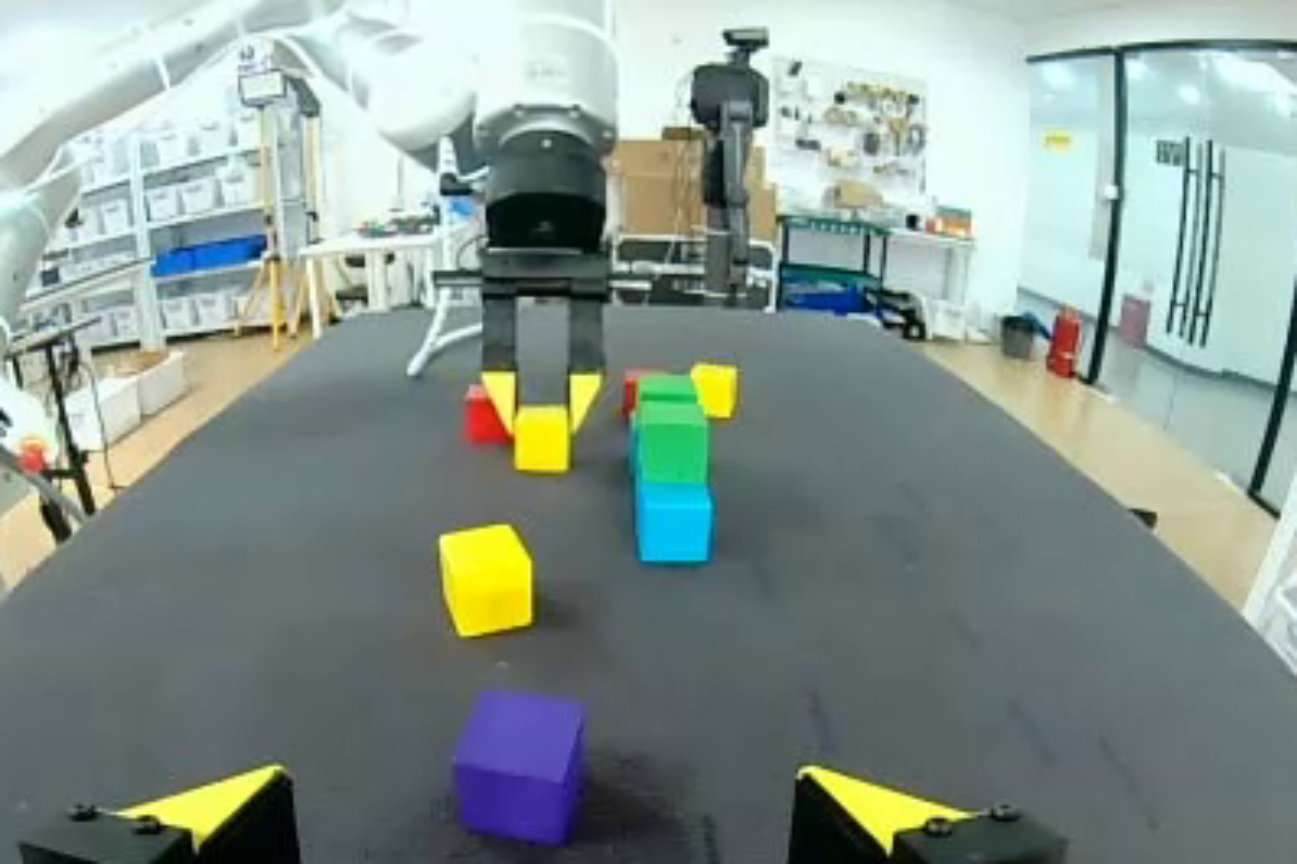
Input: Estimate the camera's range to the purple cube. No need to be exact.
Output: Approx. 7 in
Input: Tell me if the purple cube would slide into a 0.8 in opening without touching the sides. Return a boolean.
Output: False
